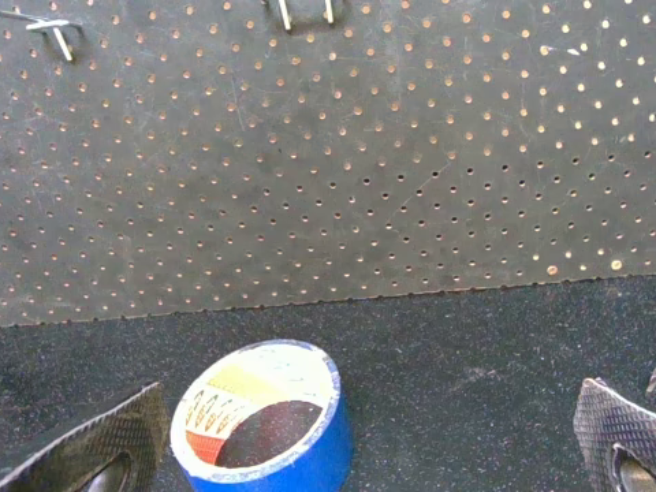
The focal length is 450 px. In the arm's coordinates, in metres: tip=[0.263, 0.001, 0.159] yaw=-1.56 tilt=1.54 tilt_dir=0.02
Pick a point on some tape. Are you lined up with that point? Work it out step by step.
Tape: pixel (260, 424)
Spot straight below the gripper: below the picture
Offset right in the picture ~ -0.090 m
Offset up in the picture ~ 0.113 m
Picture right, in the arm's axes = (cos(yaw), sin(yaw)) = (cos(-1.56), sin(-1.56)) = (0.011, -1.000)
Picture up, in the arm's axes = (-sin(yaw), cos(yaw)) = (1.000, 0.011)
Move = offset right * picture right + offset up * picture up = -0.090 * (0.011, -1.000) + 0.113 * (1.000, 0.011) = (0.112, 0.091) m
New position = tip + move = (0.263, 0.001) + (0.112, 0.091) = (0.375, 0.092) m
Distance to move = sqrt(0.112**2 + 0.091**2) = 0.144 m
Lined up (within 0.02 m)? 0.144 >= 0.02, so no
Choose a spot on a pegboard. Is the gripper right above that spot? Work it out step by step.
Pegboard: pixel (446, 144)
Spot straight below the gripper: below the picture
Offset right in the picture ~ 0.046 m
Offset up in the picture ~ 0.253 m
Picture right, in the arm's axes = (cos(yaw), sin(yaw)) = (cos(-1.56), sin(-1.56)) = (0.011, -1.000)
Picture up, in the arm's axes = (-sin(yaw), cos(yaw)) = (1.000, 0.011)
Move = offset right * picture right + offset up * picture up = 0.046 * (0.011, -1.000) + 0.253 * (1.000, 0.011) = (0.254, -0.043) m
New position = tip + move = (0.263, 0.001) + (0.254, -0.043) = (0.517, -0.042) m
Distance to move = sqrt(0.254**2 + (-0.043)**2) = 0.258 m
Lined up (within 0.02 m)? 0.258 >= 0.02, so no
